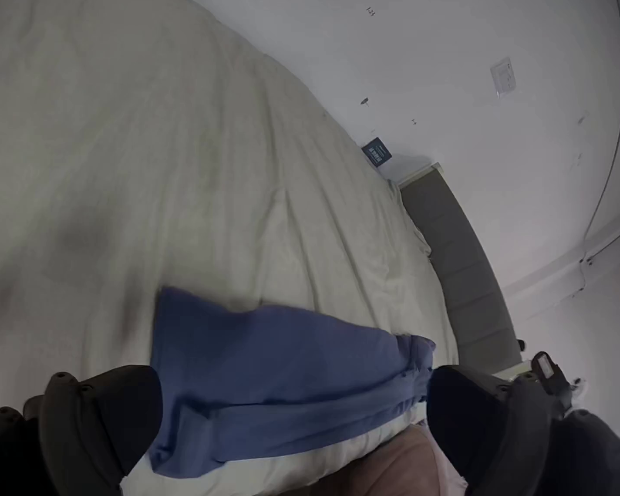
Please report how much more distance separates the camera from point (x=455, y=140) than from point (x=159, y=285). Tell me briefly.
Along the optical axis, point (x=455, y=140) is offset behind point (x=159, y=285) by 42.6 inches.

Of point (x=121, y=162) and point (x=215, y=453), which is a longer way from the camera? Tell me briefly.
Between point (x=121, y=162) and point (x=215, y=453), the more distant from the lens is point (x=121, y=162).

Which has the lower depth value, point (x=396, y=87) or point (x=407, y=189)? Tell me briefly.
Between point (x=396, y=87) and point (x=407, y=189), the one more in the foreground is point (x=396, y=87).

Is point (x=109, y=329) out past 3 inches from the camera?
yes

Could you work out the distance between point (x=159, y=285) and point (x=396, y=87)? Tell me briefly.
The direct distance between point (x=159, y=285) and point (x=396, y=87) works out to 49.8 inches.

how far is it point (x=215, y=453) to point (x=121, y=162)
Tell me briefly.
The straight-line distance between point (x=215, y=453) and point (x=121, y=162) is 10.1 inches.

